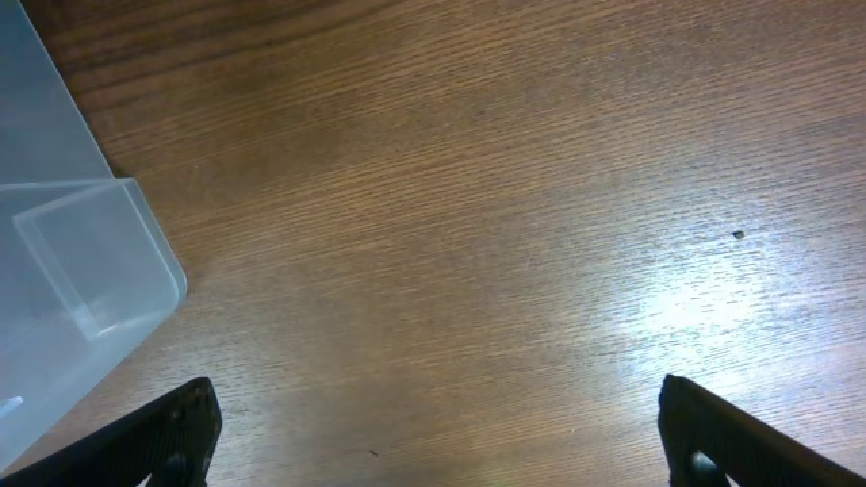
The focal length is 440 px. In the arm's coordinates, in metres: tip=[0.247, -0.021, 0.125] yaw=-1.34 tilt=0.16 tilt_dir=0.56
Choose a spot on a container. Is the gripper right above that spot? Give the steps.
Container: at (91, 275)
Going straight down, the gripper lands at: (444, 237)
Offset right in the picture ≈ -0.192 m
Offset up in the picture ≈ -0.023 m
Picture right, in the arm's axes = (cos(yaw), sin(yaw)) = (cos(-1.34), sin(-1.34)) = (0.229, -0.973)
Picture up, in the arm's axes = (-sin(yaw), cos(yaw)) = (0.973, 0.229)
Move = offset right × picture right + offset up × picture up = -0.192 × (0.229, -0.973) + (-0.023) × (0.973, 0.229) = (-0.066, 0.182) m
New position = tip + move = (0.247, -0.021) + (-0.066, 0.182) = (0.181, 0.161) m
Distance to move = √((-0.066)² + 0.182²) = 0.194 m
Lined up (within 0.02 m)? 0.194 ≥ 0.02, so no
